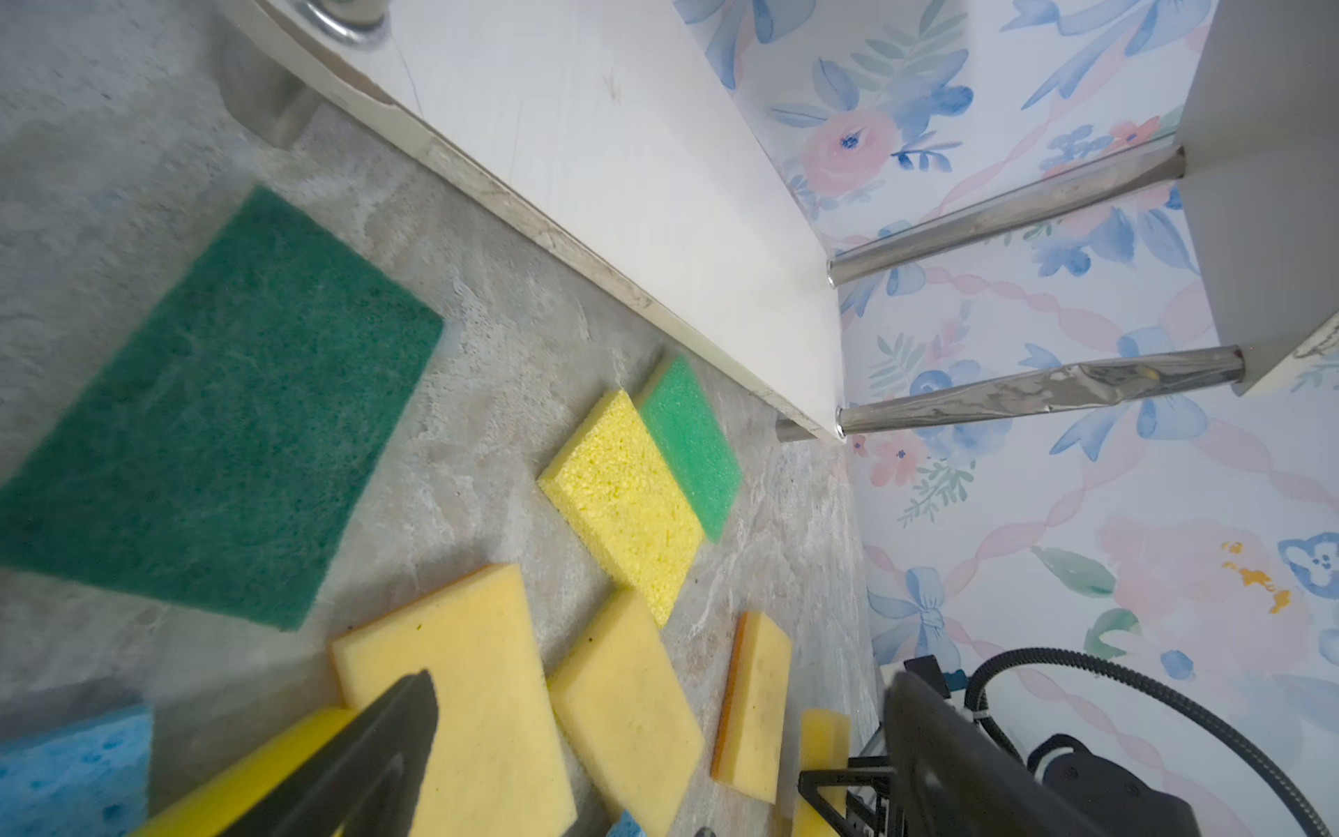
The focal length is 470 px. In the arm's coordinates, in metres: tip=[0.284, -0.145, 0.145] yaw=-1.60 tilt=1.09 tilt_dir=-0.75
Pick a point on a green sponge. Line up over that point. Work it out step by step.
Green sponge: pixel (188, 489)
Where the gripper would land: (391, 646)
Offset right in the image: about -0.059 m
Offset up in the image: about 0.044 m
Image right, in the arm's axes = (cos(yaw), sin(yaw)) = (cos(-1.60), sin(-1.60)) = (-0.029, -1.000)
Image up, in the arm's axes = (-sin(yaw), cos(yaw)) = (1.000, -0.029)
Move = offset right * image right + offset up * image up = -0.059 * (-0.029, -1.000) + 0.044 * (1.000, -0.029) = (0.046, 0.058) m
Goal = tip + move = (0.284, -0.145) + (0.046, 0.058) = (0.330, -0.087) m
Length of the move = sqrt(0.046^2 + 0.058^2) = 0.074 m
Lined up before the move (within 0.02 m)? 0.074 >= 0.02, so no
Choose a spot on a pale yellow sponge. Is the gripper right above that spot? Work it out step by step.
Pale yellow sponge: pixel (607, 480)
Where the gripper would land: (391, 646)
Offset right in the image: about 0.111 m
Offset up in the image: about 0.068 m
Image right, in the arm's axes = (cos(yaw), sin(yaw)) = (cos(-1.60), sin(-1.60)) = (-0.029, -1.000)
Image up, in the arm's axes = (-sin(yaw), cos(yaw)) = (1.000, -0.029)
Move = offset right * image right + offset up * image up = 0.111 * (-0.029, -1.000) + 0.068 * (1.000, -0.029) = (0.065, -0.113) m
Goal = tip + move = (0.284, -0.145) + (0.065, -0.113) = (0.349, -0.258) m
Length of the move = sqrt(0.065^2 + (-0.113)^2) = 0.130 m
Lined up (within 0.02 m)? 0.130 >= 0.02, so no
